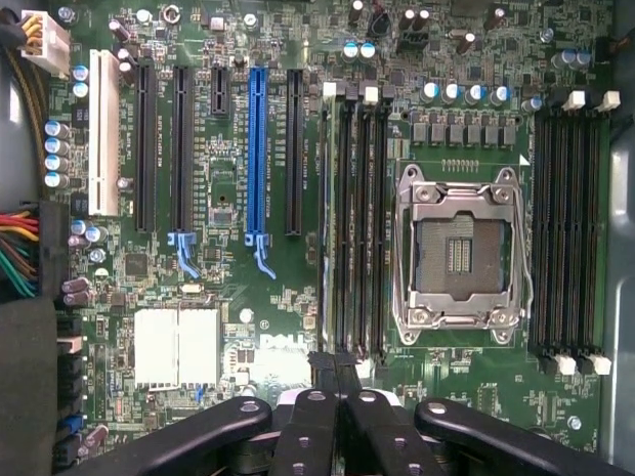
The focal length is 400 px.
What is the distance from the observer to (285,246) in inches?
9.07

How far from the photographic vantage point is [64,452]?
216mm

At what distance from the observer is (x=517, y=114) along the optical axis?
0.236 meters

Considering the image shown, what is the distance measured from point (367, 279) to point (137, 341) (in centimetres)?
13.1

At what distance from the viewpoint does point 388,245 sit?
9.14 inches

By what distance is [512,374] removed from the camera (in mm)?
239

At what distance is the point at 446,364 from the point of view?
23.6 centimetres

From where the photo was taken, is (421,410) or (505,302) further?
(505,302)

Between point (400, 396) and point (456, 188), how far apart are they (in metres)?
0.125

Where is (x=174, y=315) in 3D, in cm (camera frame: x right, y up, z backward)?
(-7.9, -4.3, -22.2)

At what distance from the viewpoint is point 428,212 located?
0.739 feet

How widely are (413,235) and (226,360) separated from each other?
0.420 ft

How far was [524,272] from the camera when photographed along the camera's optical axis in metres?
0.232

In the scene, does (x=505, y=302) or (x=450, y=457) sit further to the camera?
(x=505, y=302)

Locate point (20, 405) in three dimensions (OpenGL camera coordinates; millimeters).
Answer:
(-131, -75, -176)

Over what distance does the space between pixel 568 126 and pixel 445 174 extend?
7.7 cm

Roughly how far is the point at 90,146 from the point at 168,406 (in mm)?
150

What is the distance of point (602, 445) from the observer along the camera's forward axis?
0.241 m

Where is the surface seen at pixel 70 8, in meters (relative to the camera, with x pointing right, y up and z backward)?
(-0.137, 0.127, -0.221)

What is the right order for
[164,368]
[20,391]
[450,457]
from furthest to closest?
[164,368], [20,391], [450,457]

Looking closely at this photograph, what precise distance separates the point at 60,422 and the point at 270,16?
0.252 m

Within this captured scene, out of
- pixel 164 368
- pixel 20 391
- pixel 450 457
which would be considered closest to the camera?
pixel 450 457

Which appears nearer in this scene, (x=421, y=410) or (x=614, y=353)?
(x=421, y=410)
